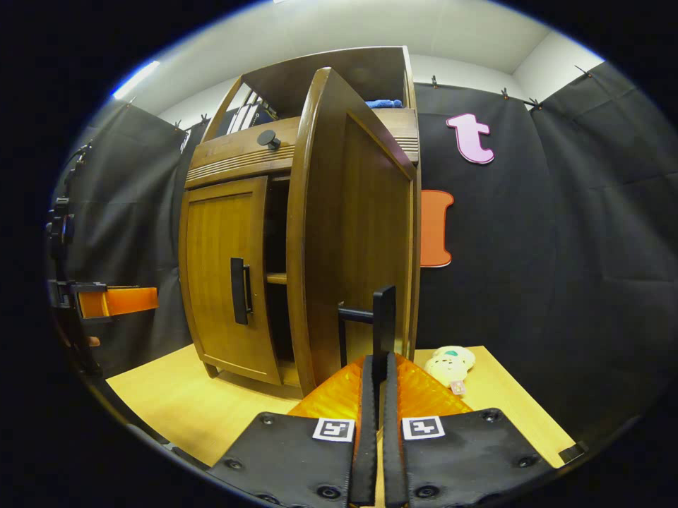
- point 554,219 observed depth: 64 centimetres
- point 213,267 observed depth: 48 centimetres
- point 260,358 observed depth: 48 centimetres
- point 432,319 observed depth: 84 centimetres
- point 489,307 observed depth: 76 centimetres
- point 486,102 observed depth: 72 centimetres
